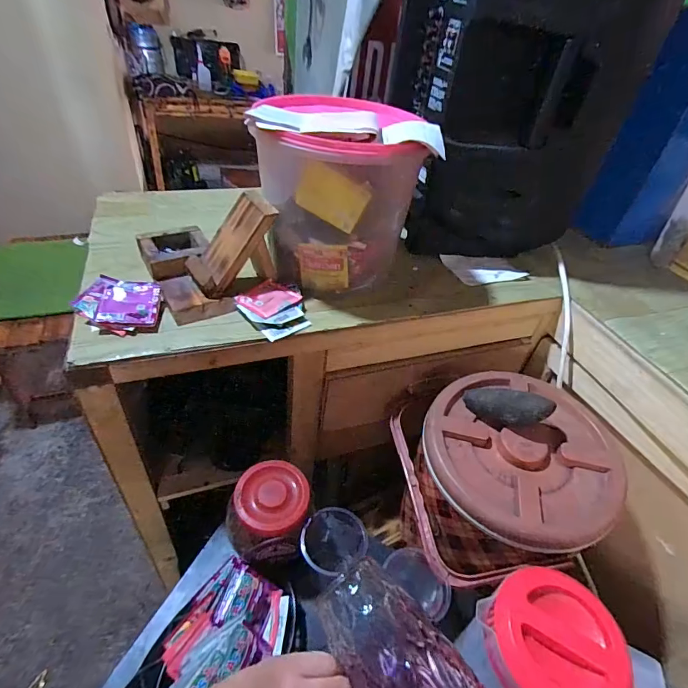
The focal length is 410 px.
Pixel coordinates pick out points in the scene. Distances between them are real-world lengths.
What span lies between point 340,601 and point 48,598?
121.4 centimetres

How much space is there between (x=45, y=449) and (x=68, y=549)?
1.267ft

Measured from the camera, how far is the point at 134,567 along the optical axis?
116.3cm

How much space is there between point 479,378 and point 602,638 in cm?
35.5

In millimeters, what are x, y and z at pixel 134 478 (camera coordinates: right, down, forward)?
(-336, 215, 658)

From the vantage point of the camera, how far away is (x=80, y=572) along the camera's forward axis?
1.14 meters

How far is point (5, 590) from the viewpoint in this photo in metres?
1.09

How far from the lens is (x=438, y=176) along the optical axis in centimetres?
71.3

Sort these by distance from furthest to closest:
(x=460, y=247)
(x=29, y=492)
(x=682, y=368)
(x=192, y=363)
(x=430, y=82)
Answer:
(x=29, y=492) > (x=460, y=247) > (x=430, y=82) > (x=682, y=368) > (x=192, y=363)

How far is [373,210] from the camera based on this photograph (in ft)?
1.88

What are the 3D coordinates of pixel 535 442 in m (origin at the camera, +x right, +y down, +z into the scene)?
(0.273, 0.141, 0.586)

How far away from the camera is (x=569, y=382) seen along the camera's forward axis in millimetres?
741

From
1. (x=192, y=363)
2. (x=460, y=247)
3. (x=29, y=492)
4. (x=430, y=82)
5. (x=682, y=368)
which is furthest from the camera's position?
(x=29, y=492)

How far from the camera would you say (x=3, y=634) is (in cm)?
103.5

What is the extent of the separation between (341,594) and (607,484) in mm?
422

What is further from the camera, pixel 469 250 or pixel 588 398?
pixel 469 250

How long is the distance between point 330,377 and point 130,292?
31.8 cm

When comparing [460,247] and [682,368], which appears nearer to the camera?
[682,368]

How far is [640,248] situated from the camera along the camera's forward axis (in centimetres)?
86.5

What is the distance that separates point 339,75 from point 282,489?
3.236ft

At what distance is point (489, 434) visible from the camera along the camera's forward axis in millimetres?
600

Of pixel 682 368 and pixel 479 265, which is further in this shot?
pixel 479 265

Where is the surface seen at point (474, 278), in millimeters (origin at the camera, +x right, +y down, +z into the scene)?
(240, -120, 755)
